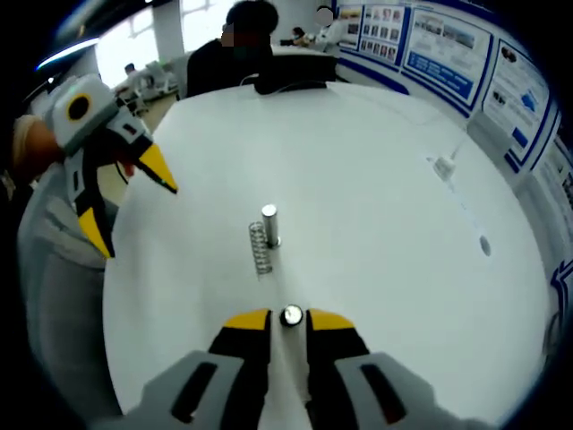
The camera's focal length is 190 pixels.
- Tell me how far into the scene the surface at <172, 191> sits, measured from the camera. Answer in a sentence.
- The depth of the surface at <172, 191> is 12.7 cm.
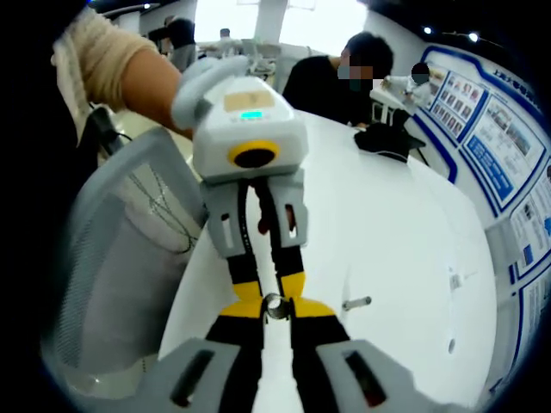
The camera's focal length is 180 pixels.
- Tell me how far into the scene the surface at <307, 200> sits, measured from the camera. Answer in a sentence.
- The depth of the surface at <307, 200> is 33.8 cm.
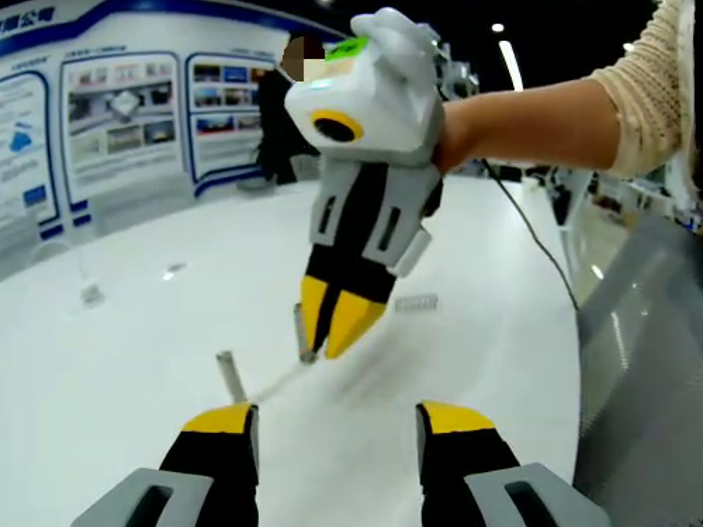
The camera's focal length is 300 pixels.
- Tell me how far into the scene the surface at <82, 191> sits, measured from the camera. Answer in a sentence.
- The depth of the surface at <82, 191> is 132.9 cm.
